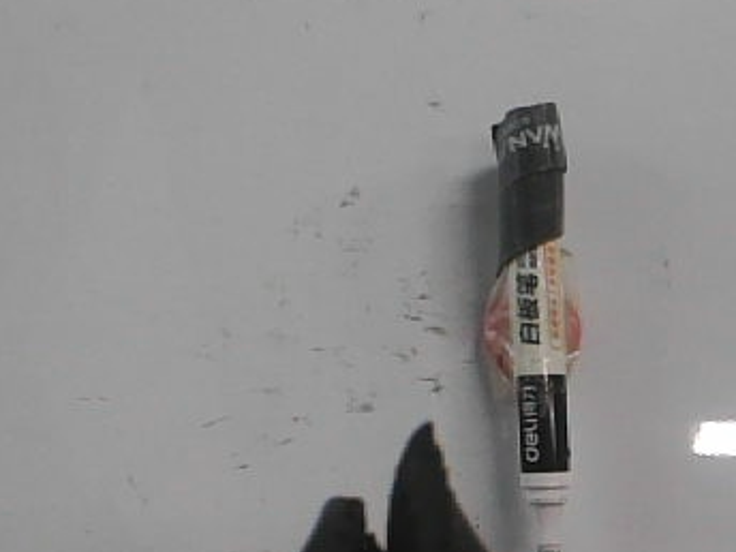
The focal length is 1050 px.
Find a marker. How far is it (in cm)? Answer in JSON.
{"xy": [533, 315], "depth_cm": 30.2}
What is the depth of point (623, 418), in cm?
32.4
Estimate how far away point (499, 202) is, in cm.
33.5
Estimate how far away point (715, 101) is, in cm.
33.7
